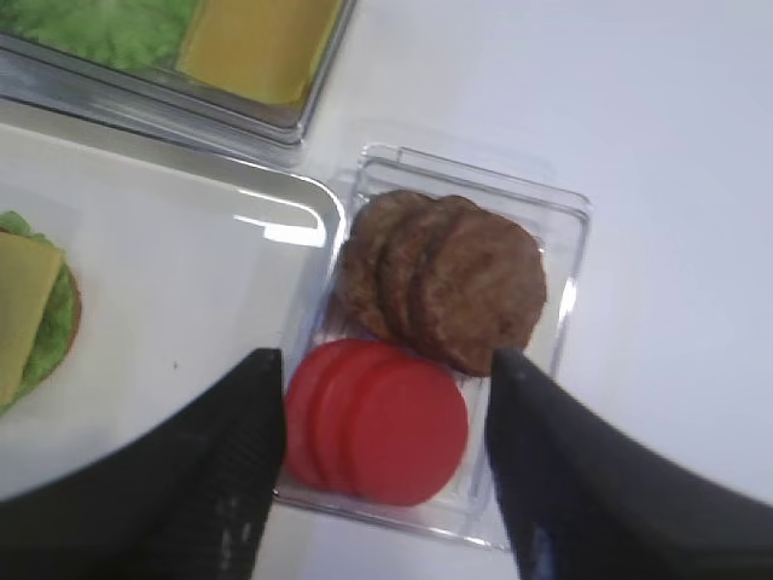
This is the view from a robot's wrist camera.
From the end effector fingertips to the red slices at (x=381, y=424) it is 19 cm.
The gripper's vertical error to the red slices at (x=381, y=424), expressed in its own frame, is 12 cm down.
